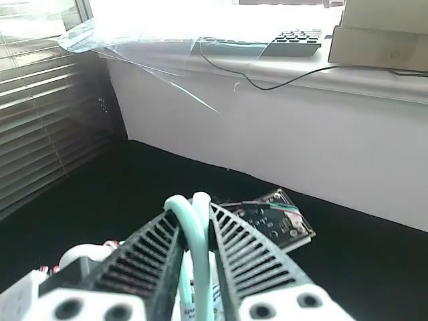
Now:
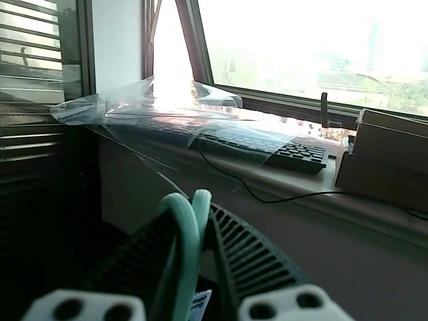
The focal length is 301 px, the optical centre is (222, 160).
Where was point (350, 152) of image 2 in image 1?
[340, 26]
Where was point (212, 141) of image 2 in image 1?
[211, 42]
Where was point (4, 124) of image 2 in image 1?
[18, 64]
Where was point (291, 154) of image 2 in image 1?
[287, 40]
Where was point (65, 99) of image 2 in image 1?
[66, 29]
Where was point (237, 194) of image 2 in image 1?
[242, 88]
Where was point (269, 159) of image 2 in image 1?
[266, 49]
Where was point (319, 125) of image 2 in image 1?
[321, 6]
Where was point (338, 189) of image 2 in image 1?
[332, 64]
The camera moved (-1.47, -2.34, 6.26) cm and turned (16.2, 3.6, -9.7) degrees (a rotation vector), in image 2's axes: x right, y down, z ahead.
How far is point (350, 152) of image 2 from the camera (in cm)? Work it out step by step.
In image 1: (340, 26)
Lens distortion: small
Without the rotation = (340, 26) rotated by (-16.2, -3.6, 9.7) degrees = (323, 138)
Parallax in x = 323 − 350 = -27 px
Pixels from centre = 323 − 222 = 101 px
Depth = (focal length × move right − pixels from centre × move ahead) ÷ parallax = (301 × (-1.47) − 101 × 6.26) ÷ (-27) = (-442.47 − 632.26) ÷ (-27) = -1074.73 ÷ (-27) = 39.8 cm
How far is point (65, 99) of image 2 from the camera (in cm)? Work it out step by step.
In image 1: (66, 29)
Lens distortion: small
Without the rotation = (66, 29) rotated by (-16.2, -3.6, 9.7) degrees = (73, 95)
Parallax in x = 73 − 65 = 8 px, too small to triangulate
Depth ≈ 72.3 cm
